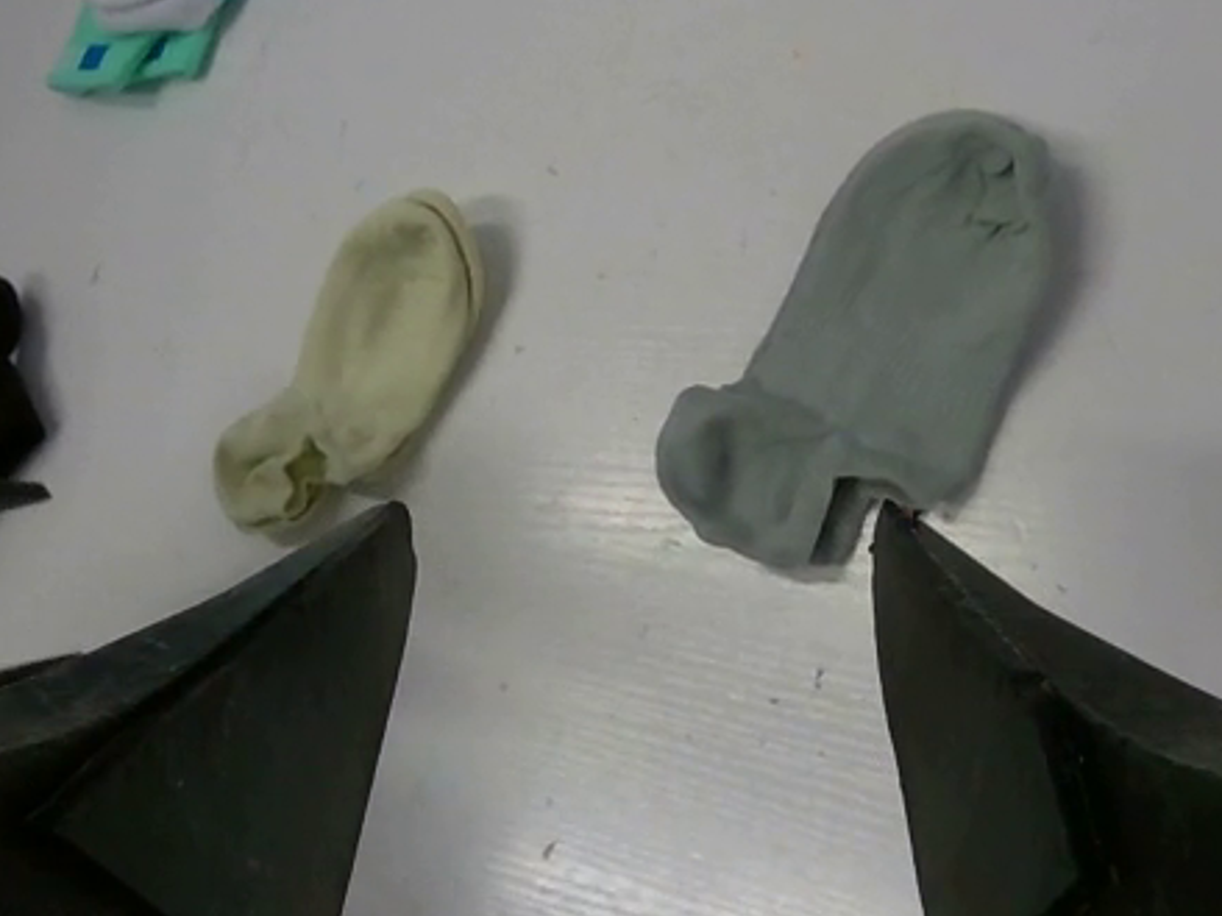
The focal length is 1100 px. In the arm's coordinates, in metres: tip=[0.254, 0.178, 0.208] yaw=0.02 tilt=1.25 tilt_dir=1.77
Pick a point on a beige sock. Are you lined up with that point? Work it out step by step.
Beige sock: at (396, 310)
Spot straight below the gripper: (983, 664)
Error right in the image ≈ -0.219 m
Error up in the image ≈ 0.146 m
Image right, in the arm's axes = (cos(yaw), sin(yaw)) = (cos(0.02), sin(0.02)) = (1.000, 0.020)
Image up, in the arm's axes = (-sin(yaw), cos(yaw)) = (-0.020, 1.000)
Move = error right · image right + error up · image up = -0.219 · (1.000, 0.020) + 0.146 · (-0.020, 1.000) = (-0.222, 0.142) m
New position = tip + move = (0.254, 0.178) + (-0.222, 0.142) = (0.032, 0.320) m
Length of the move = √((-0.222)² + 0.142²) = 0.264 m
Lined up (within 0.02 m)? 0.264 ≥ 0.02, so no
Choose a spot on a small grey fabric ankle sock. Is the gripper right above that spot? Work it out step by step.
Small grey fabric ankle sock: at (881, 374)
Spot straight below the gripper: (983, 664)
Error right in the image ≈ -0.022 m
Error up in the image ≈ 0.088 m
Image right, in the arm's axes = (cos(yaw), sin(yaw)) = (cos(0.02), sin(0.02)) = (1.000, 0.020)
Image up, in the arm's axes = (-sin(yaw), cos(yaw)) = (-0.020, 1.000)
Move = error right · image right + error up · image up = -0.022 · (1.000, 0.020) + 0.088 · (-0.020, 1.000) = (-0.024, 0.088) m
New position = tip + move = (0.254, 0.178) + (-0.024, 0.088) = (0.230, 0.266) m
Length of the move = √((-0.024)² + 0.088²) = 0.091 m
Lined up (within 0.02 m)? 0.091 ≥ 0.02, so no
